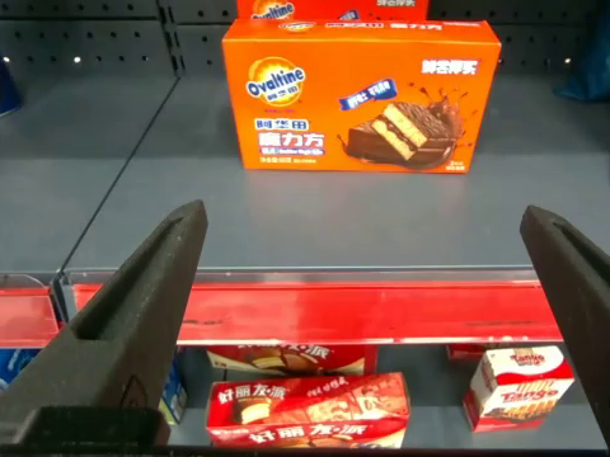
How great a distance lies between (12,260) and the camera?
0.891 ft

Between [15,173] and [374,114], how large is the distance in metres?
0.282

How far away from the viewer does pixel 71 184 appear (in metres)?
0.330

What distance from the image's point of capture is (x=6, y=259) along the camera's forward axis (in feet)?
0.892

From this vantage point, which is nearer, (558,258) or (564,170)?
(558,258)

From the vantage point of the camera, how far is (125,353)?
0.077 meters

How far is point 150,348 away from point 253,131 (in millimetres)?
241

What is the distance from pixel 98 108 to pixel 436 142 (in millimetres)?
322

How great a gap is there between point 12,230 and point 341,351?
412mm

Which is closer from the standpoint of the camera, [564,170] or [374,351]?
[564,170]

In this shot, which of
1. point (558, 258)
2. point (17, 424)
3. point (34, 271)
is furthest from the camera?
point (34, 271)

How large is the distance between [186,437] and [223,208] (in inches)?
16.88

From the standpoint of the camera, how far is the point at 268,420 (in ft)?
1.560

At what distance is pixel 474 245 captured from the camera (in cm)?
26.3

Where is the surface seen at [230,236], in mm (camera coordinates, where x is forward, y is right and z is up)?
(279, -48, -6)

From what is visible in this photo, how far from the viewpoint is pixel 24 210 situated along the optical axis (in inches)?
12.15

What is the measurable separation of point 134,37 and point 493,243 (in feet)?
1.374

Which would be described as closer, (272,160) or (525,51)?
(272,160)

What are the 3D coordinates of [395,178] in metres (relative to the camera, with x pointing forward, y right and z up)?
(0.318, 0.071, 0.038)

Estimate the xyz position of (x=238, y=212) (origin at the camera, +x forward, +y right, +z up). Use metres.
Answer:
(0.296, -0.045, 0.011)

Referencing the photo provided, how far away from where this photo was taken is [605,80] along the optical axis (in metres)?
0.385

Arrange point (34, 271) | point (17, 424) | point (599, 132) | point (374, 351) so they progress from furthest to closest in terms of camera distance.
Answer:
point (374, 351) → point (599, 132) → point (34, 271) → point (17, 424)

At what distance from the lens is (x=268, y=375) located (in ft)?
2.104
